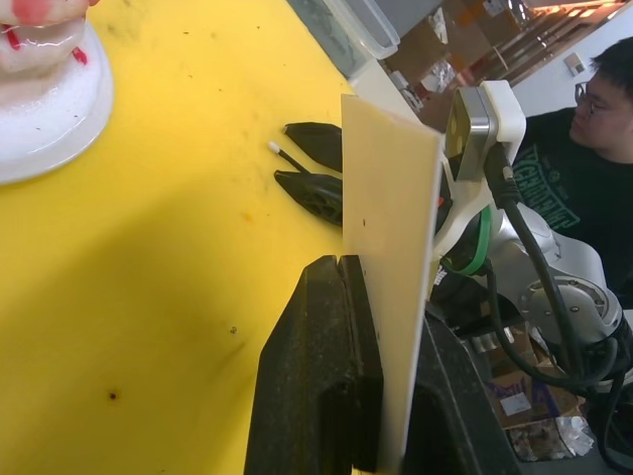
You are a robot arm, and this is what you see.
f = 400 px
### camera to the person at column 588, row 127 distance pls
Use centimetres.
Looks like 82.4 centimetres.

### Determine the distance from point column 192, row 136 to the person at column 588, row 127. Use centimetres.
About 91.0 centimetres, straight-line.

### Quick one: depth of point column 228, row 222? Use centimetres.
The camera is 18.4 centimetres from point column 228, row 222.

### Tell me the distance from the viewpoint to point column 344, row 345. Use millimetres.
Maybe 63 millimetres.

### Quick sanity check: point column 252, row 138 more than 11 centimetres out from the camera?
Yes.

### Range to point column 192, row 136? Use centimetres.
Its depth is about 19.3 centimetres.

